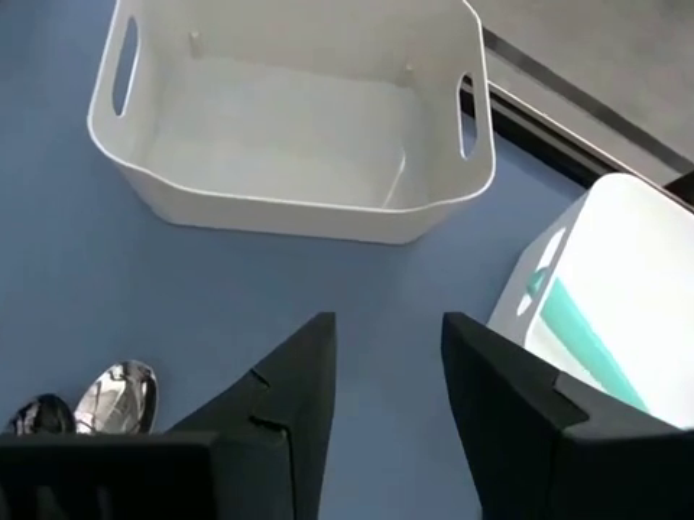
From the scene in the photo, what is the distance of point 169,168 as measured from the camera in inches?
11.57

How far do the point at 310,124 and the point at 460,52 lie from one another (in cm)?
10.7

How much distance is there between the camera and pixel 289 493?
0.194 ft

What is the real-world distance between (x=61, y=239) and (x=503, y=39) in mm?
1652

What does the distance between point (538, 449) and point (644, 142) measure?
5.891ft

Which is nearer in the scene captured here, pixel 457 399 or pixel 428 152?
pixel 457 399

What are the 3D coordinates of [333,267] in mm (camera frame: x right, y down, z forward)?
(-8, 5, 293)

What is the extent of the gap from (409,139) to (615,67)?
66.42 inches

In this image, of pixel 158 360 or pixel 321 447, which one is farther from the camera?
pixel 158 360

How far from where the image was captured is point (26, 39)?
12.15 inches

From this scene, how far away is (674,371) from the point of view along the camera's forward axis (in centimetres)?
30.0

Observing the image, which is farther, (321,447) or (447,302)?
(447,302)

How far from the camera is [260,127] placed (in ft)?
1.025

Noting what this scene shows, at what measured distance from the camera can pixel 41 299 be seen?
25.8 cm

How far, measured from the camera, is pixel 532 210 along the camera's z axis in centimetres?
33.1

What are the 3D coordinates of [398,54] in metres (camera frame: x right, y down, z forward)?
(0.035, -0.139, 0.315)

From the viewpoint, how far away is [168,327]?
26.5 cm
